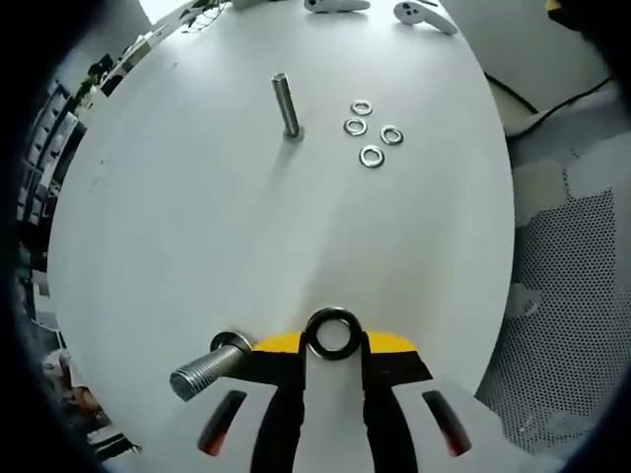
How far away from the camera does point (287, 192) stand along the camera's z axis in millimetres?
141

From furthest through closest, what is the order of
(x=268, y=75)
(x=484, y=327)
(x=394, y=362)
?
1. (x=268, y=75)
2. (x=484, y=327)
3. (x=394, y=362)

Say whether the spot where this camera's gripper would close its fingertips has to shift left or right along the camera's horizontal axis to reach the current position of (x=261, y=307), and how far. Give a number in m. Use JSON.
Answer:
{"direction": "left", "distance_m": 0.043}

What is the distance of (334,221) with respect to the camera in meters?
0.136

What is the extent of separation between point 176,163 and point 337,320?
202mm

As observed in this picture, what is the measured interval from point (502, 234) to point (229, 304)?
0.218m

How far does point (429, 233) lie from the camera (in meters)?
0.132

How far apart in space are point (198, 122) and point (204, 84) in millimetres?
89

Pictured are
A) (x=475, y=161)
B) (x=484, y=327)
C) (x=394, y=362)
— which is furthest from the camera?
(x=475, y=161)

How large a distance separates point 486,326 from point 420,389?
0.112m

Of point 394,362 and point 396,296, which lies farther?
point 396,296

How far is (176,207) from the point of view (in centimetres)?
14.3

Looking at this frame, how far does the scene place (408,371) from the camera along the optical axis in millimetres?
63

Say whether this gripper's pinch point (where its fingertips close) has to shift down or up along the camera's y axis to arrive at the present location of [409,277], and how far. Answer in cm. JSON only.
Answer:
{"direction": "up", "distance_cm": 2.6}

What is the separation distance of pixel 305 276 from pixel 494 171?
188 millimetres

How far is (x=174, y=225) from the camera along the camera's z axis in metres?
0.140

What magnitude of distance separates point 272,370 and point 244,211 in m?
0.108

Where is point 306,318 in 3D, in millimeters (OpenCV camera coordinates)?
(-16, 49, 124)

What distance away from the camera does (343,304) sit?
125mm

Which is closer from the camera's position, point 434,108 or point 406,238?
point 406,238

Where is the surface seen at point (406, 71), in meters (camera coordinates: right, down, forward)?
(0.087, -0.194, 0.170)

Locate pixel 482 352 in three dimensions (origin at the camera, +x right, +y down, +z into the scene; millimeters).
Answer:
(118, 87, 113)

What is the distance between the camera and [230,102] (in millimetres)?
165

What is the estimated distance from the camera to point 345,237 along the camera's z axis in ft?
0.438

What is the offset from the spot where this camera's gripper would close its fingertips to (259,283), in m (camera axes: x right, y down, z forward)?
(-0.044, -0.022, 0.005)

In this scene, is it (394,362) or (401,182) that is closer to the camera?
(394,362)

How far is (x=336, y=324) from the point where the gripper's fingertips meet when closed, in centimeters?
0.7
